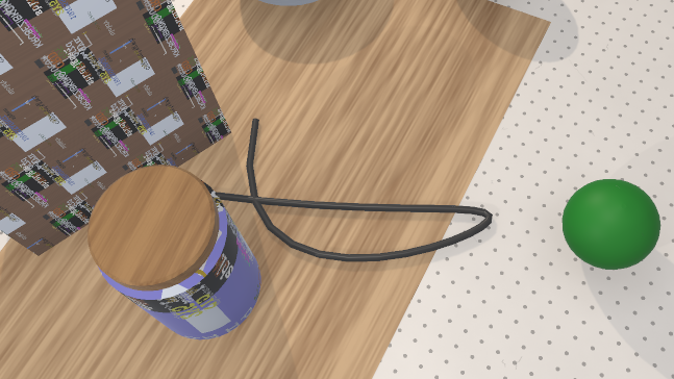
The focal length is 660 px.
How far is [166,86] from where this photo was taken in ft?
1.61

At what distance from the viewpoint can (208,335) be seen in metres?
0.50

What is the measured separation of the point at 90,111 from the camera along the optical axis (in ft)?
1.51

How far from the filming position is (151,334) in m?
0.52

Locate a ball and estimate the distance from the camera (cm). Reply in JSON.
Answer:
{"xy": [610, 224], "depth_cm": 45.9}

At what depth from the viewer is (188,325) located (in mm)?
465

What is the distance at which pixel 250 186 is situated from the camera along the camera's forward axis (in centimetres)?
55.8

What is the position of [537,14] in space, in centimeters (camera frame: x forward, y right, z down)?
(61.5, 18.6, -16.4)

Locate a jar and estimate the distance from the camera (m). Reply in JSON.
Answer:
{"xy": [174, 251], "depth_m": 0.394}

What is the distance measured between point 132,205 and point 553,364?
12.43 inches

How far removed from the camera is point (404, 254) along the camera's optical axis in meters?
0.52

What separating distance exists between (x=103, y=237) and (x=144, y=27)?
14.0 centimetres

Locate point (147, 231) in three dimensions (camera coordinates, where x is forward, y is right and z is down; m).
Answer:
(0.401, -0.115, 0.026)

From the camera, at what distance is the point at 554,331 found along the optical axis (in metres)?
0.49
